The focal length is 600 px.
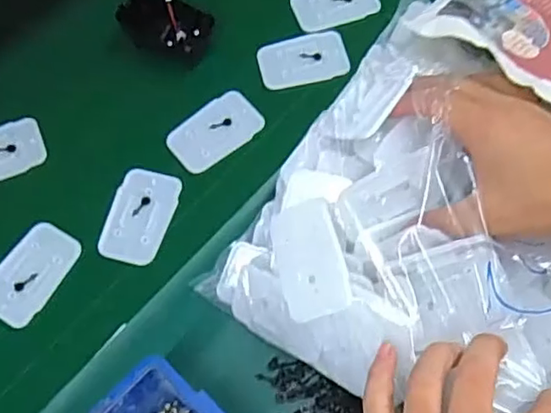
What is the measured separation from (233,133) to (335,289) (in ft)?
0.548

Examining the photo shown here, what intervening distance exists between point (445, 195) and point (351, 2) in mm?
235

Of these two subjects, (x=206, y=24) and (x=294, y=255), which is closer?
(x=294, y=255)

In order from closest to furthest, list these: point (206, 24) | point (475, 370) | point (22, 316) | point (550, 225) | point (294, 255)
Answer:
point (475, 370), point (550, 225), point (294, 255), point (22, 316), point (206, 24)

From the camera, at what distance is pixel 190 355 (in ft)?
1.296

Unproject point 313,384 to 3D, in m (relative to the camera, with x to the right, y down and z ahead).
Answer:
(0.024, 0.113, 0.378)

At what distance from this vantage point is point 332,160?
37.7cm

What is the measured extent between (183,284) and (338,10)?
0.260 meters

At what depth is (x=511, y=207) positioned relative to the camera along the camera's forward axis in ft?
1.071

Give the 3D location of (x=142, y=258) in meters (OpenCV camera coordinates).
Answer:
(-0.093, 0.037, 0.426)

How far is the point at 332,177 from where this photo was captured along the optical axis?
14.67 inches

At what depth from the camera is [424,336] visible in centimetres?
33.3

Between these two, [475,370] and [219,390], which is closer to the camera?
[475,370]

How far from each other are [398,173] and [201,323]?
0.163 m

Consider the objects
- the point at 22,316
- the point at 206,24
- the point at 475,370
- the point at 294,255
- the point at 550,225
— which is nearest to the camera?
the point at 475,370

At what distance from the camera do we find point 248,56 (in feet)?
1.599

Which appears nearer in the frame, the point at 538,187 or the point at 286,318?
the point at 538,187

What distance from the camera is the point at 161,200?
1.457 ft

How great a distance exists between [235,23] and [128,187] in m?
0.164

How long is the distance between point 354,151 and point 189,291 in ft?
0.477

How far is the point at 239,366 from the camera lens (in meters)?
0.389

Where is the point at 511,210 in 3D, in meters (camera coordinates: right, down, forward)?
(0.132, 0.002, 0.327)

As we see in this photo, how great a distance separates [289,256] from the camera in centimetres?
36.4
